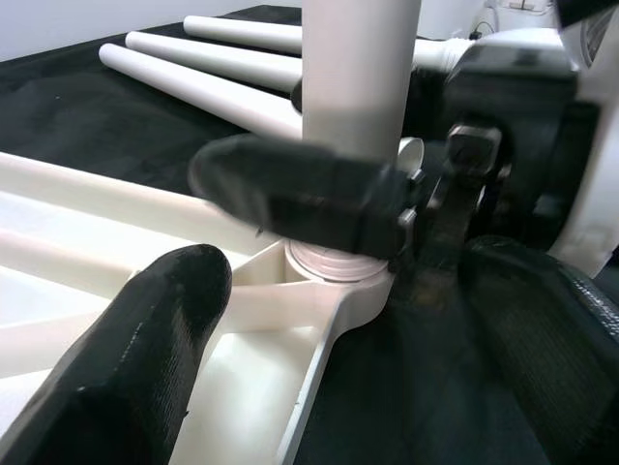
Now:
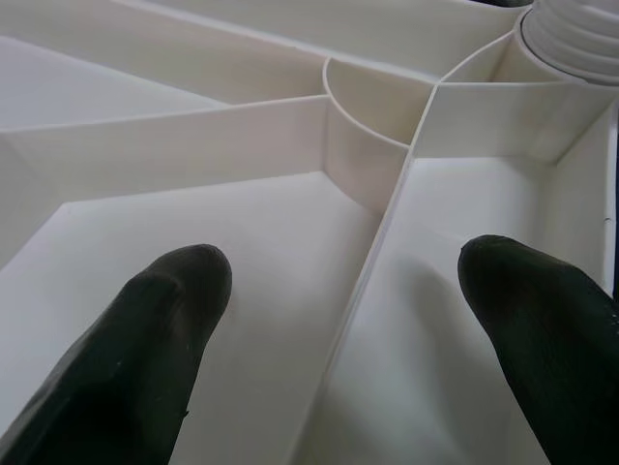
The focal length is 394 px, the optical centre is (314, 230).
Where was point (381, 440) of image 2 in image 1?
out of view
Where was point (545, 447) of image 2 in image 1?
on the gripper
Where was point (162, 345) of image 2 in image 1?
on the gripper
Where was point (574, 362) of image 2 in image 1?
on the gripper
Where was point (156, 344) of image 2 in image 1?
on the gripper
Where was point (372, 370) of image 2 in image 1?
out of view
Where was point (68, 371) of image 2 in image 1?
on the gripper
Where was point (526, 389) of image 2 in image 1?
on the gripper
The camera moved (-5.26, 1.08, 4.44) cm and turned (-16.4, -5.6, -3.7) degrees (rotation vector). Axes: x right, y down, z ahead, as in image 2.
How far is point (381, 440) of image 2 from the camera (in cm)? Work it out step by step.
Match in image 1: out of view, so can't triangulate
Estimated depth ≈ 9.7 cm
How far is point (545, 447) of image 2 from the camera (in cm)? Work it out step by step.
Match in image 1: it moves with the camera, so can't triangulate
Estimated depth ≈ 6.8 cm
